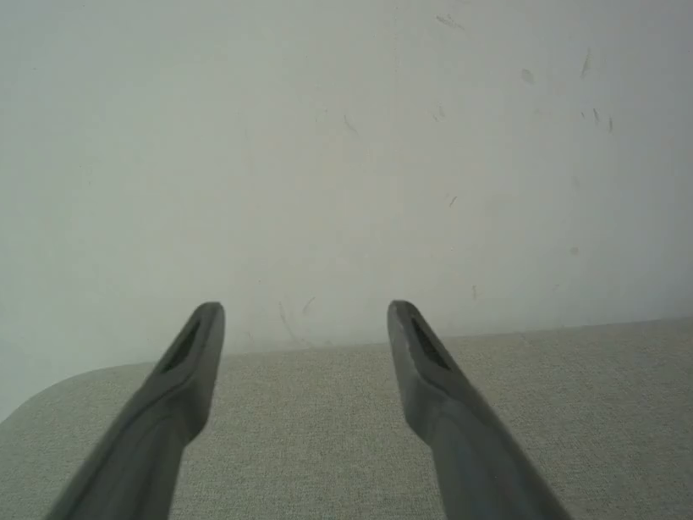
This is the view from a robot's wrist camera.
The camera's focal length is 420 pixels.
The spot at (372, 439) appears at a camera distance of 32.1 centimeters.
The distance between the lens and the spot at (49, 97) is 45.0 centimeters.
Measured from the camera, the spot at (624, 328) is 41.4 centimeters away.
